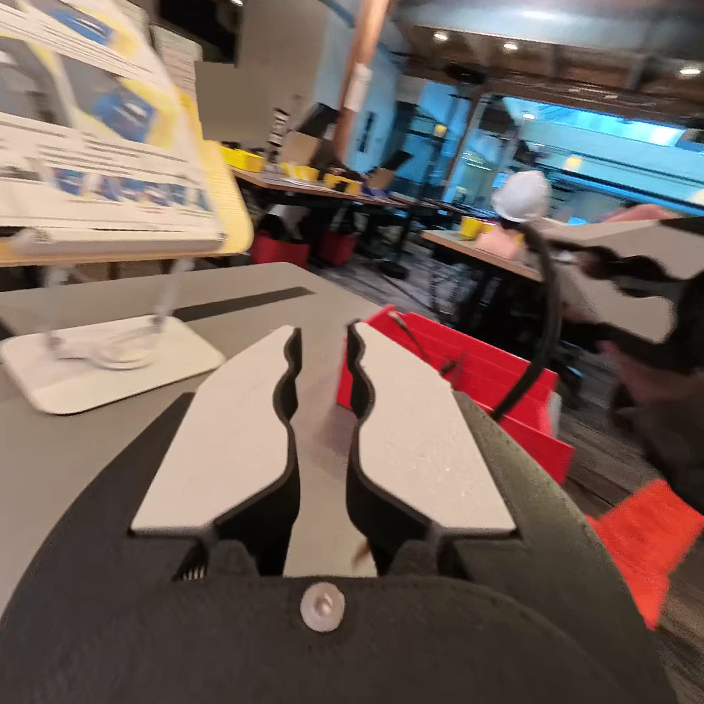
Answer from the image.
(1) what is distance of the surface at <647, 413> to the camera
a: 9 inches
b: 21 inches
c: 32 inches
d: 13 inches
Solution: d: 13 inches
(2) the depth at the red bin seen at <467, 374>?
a: 44 inches
b: 14 inches
c: 8 inches
d: 24 inches
Solution: d: 24 inches
(3) What's the 3D distance the surface at <663, 366> to the red bin seen at <467, 374>?
a: 26 inches
b: 15 inches
Solution: b: 15 inches
(4) At what distance from the camera does the surface at <455, 592> appear? No need to be exact.
Solution: 2 inches.
(5) The surface at <534, 15> — depth?
a: 263 inches
b: 73 inches
c: 138 inches
Solution: c: 138 inches
(6) I wonder if the surface at <365, 382> is further away from the camera than the surface at <663, 366>.
a: No
b: Yes
Solution: a: No
